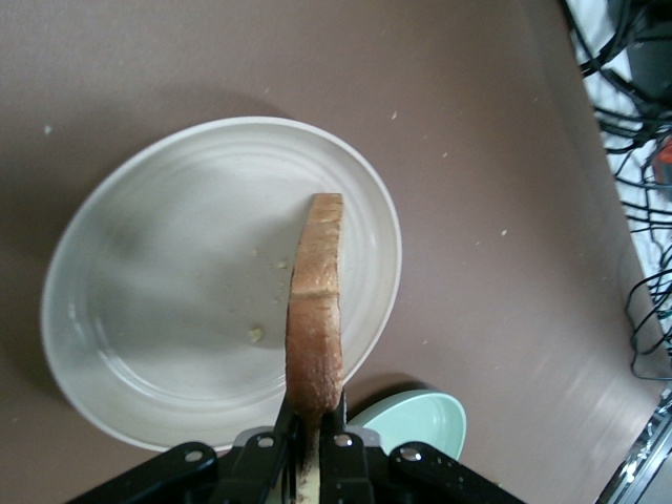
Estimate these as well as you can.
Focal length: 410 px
Measure the width of the slice from the image. Answer in cm. Number only.

1.8

i need the depth for the plate
Answer in cm. Number only.

21.6

Distance of the slice from the lens? Answer in cm. Number only.

14.4

